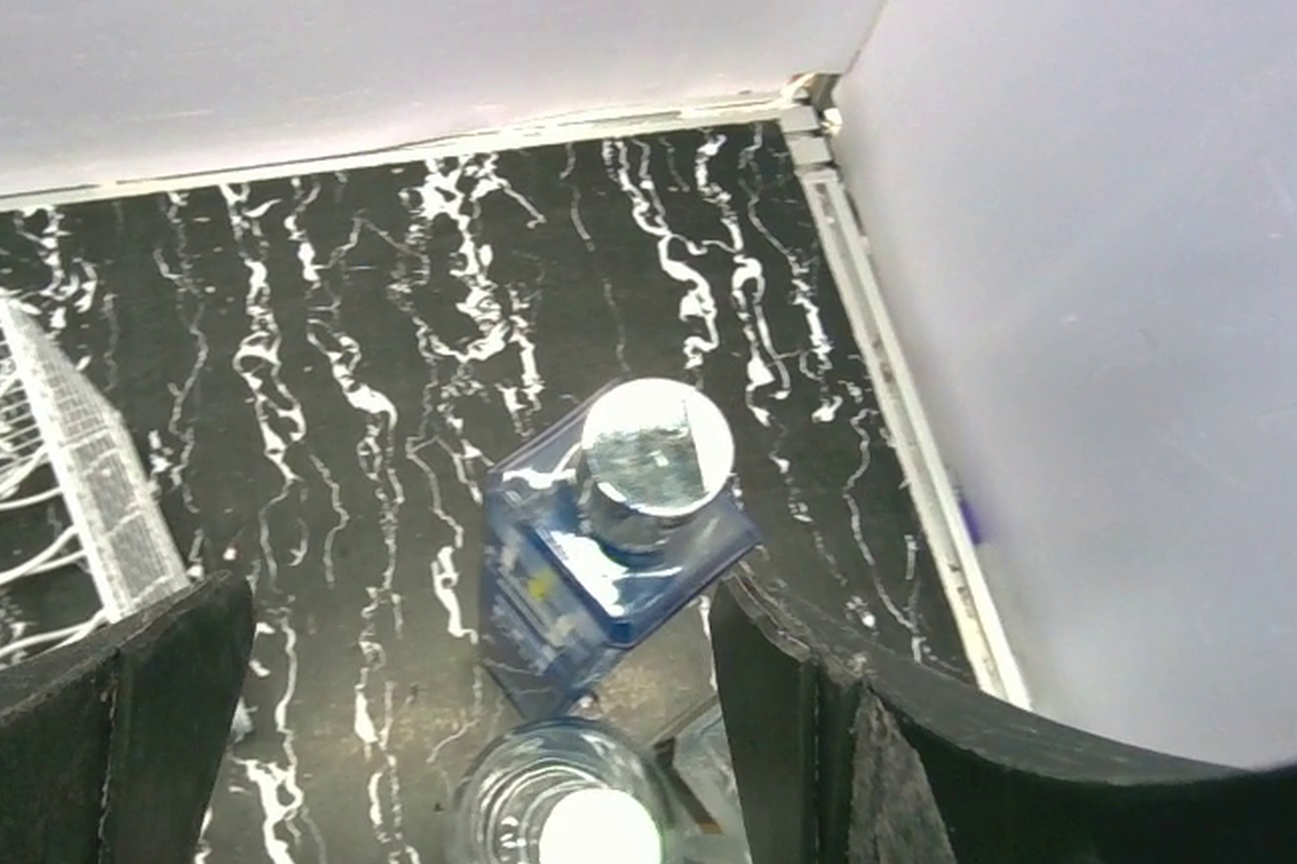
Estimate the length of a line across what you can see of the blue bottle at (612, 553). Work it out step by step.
Actual size ≈ 5.8 cm
Endpoints: (520, 449), (669, 617)
Size in the image = sqrt((669 - 520)^2 + (617 - 449)^2) = 225 px
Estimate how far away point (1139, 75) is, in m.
0.394
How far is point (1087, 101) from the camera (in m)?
0.423
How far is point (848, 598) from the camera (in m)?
0.508
